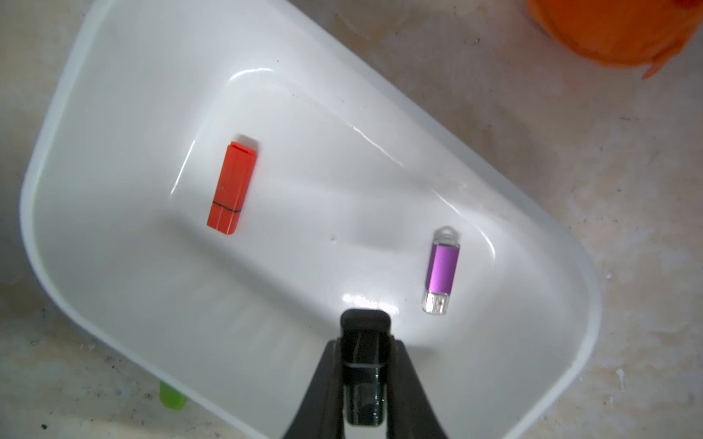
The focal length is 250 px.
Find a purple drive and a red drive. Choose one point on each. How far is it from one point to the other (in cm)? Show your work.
Purple drive: pixel (442, 271), depth: about 16.1 cm
Red drive: pixel (232, 186), depth: about 15.6 cm
Gap in the image plane: about 14.4 cm
Depth gap = 16.1 - 15.6 = 0.5 cm
Straight-line distance = sqrt(gap in the image plane^2 + depth gap^2) = sqrt(14.4^2 + 0.5^2) = 14.4 cm
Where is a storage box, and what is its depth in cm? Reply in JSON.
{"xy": [305, 124], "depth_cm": 15.3}
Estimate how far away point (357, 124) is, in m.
0.152
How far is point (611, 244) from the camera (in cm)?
16.5
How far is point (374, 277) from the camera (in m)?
0.171
